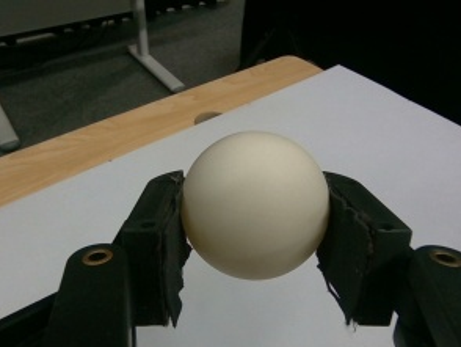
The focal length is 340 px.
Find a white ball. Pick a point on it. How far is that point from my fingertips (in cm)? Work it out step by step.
Where the fingertips would meet: pixel (248, 211), depth ≈ 11.4 cm
White ball: pixel (254, 211), depth ≈ 8.4 cm
Ahead = object depth - fingertip depth = 8.4 - 11.4 = -3.0 cm
Right of the fingertips ≈ -0.1 cm
Down from the fingertips ≈ -0.2 cm
Straight-line distance = √(ahead² + right² + down²) = √((-3.0)² + (-0.1)² + (-0.2)²) = 3.0 cm
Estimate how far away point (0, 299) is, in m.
0.25
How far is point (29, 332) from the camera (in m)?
0.07
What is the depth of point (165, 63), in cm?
176.9
